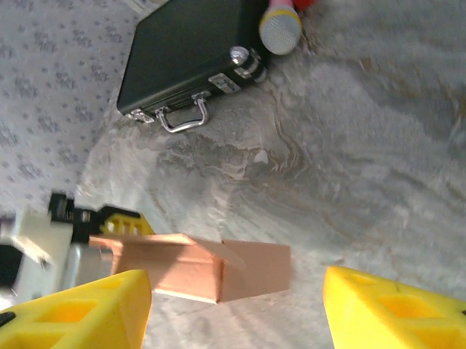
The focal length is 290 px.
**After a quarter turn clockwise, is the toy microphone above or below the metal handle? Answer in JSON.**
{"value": "below"}

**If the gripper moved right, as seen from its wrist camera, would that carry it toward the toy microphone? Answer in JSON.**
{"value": "yes"}

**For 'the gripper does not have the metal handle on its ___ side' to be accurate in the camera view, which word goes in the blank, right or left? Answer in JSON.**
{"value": "right"}

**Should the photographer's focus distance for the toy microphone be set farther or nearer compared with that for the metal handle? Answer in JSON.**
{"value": "nearer"}

